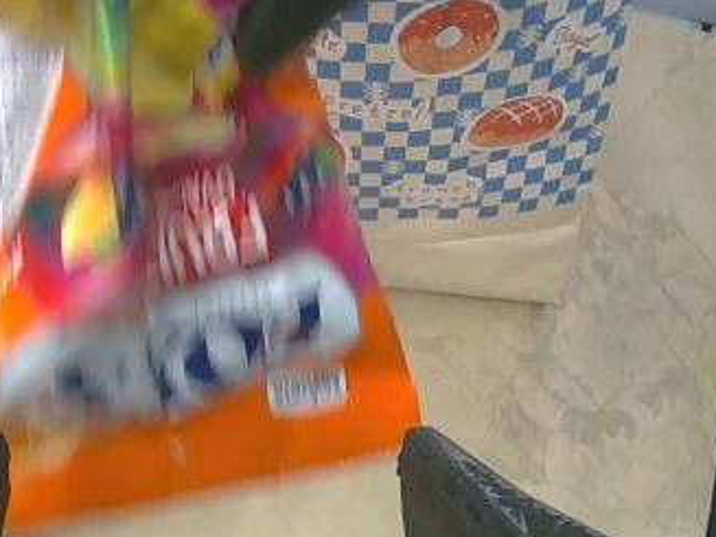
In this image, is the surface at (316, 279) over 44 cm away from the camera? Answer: No
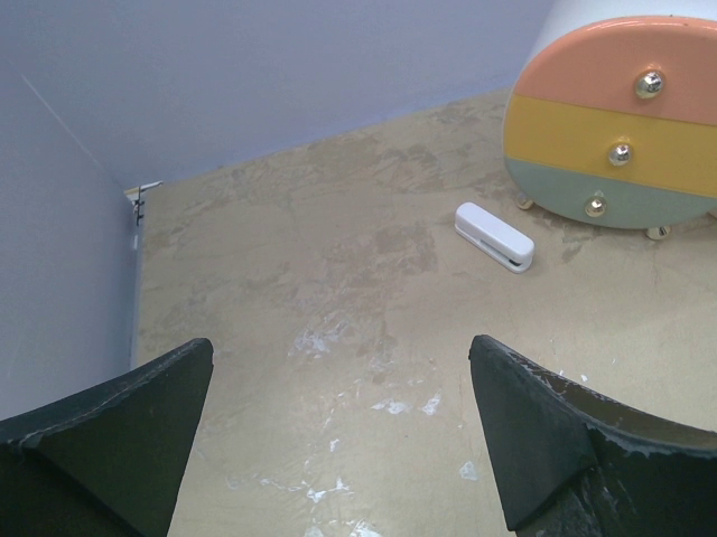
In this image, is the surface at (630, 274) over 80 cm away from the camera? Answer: No
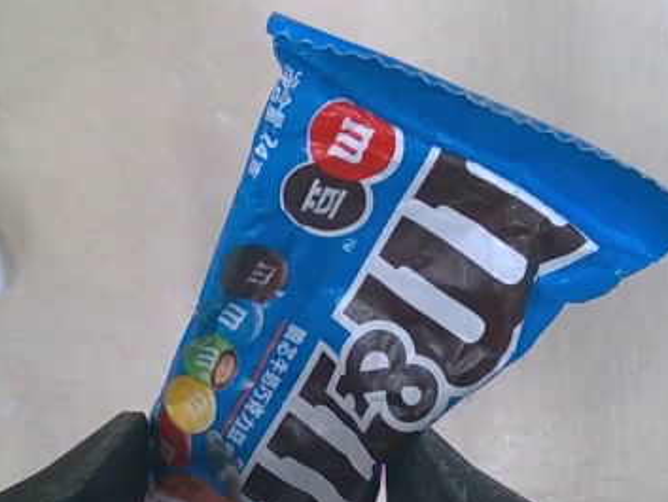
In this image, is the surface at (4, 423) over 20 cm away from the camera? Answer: Yes
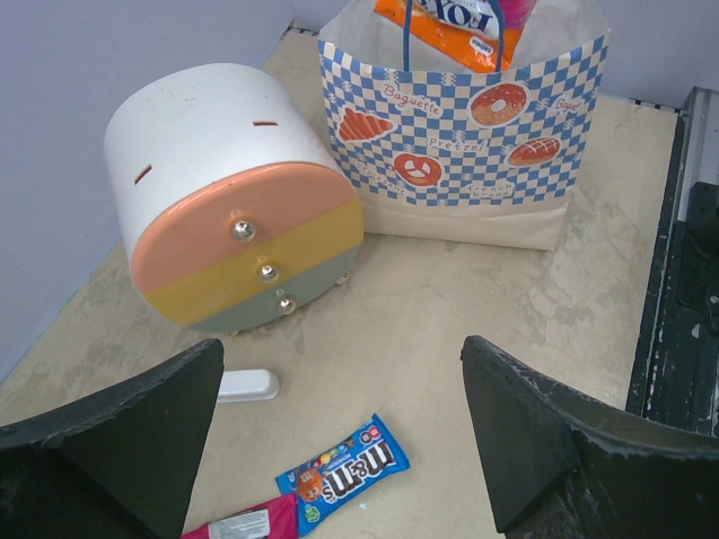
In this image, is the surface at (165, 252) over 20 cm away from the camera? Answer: Yes
